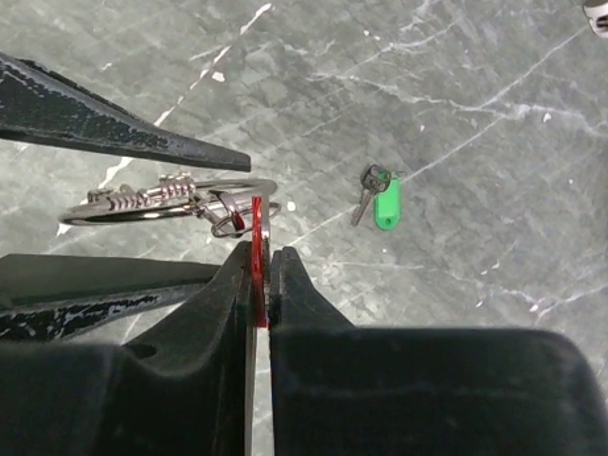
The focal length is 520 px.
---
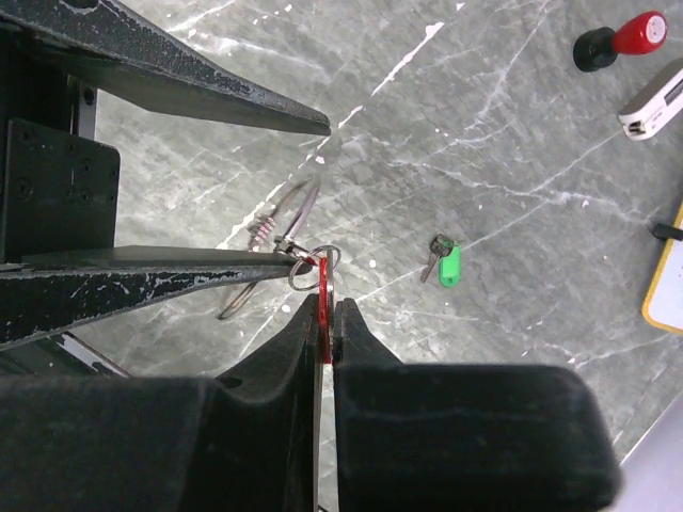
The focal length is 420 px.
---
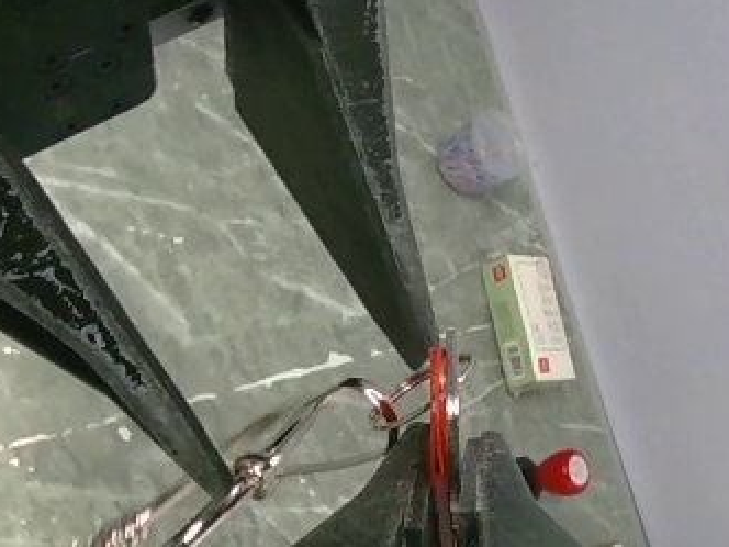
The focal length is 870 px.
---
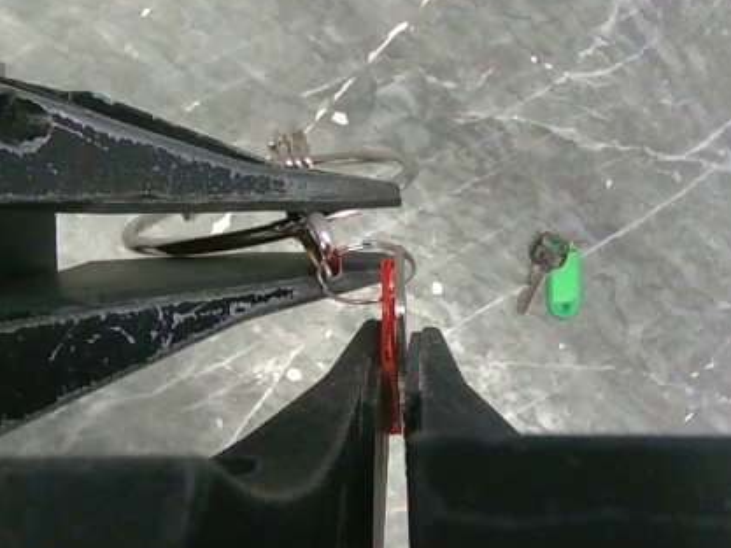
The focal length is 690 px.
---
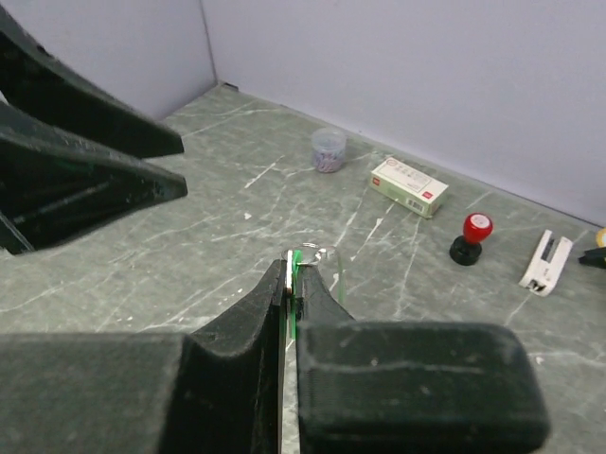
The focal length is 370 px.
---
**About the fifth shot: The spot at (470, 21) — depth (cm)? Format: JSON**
{"result_cm": 51.0}

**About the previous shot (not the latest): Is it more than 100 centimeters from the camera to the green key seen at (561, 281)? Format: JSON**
{"result": false}

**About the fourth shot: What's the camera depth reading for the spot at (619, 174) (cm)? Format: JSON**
{"result_cm": 42.3}

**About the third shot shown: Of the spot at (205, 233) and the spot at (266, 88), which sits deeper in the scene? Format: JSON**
{"result": "spot at (205, 233)"}

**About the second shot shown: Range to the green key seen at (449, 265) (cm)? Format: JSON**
{"result_cm": 43.8}

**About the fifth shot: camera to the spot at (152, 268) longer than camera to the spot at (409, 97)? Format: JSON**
{"result": false}

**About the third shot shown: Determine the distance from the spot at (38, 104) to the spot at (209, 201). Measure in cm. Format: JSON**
{"result_cm": 42.1}

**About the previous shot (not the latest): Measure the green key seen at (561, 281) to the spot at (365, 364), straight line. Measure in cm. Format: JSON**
{"result_cm": 32.9}

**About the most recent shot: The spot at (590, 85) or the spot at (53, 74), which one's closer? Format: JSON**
{"result": "spot at (53, 74)"}

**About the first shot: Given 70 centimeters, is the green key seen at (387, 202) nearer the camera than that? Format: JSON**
{"result": true}

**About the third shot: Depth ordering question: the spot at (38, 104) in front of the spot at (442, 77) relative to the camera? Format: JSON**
{"result": true}

